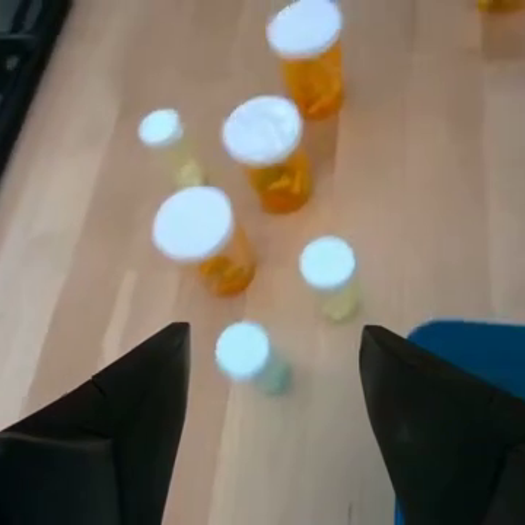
1. For the gripper to line itself up with the small pale bottle at (325, 261), does it need to move left or right?
Options: right | left
right
2. So, the white cap at (264, 121) or the small white-capped medicine bottle at (251, 363), which would you say is farther from the gripper's fingertips?
Options: the small white-capped medicine bottle | the white cap
the white cap
3. If the small pale bottle at (325, 261) were slid to the small white-capped medicine bottle at (251, 363), which way would it move in the image, down or up?
Options: down | up
down
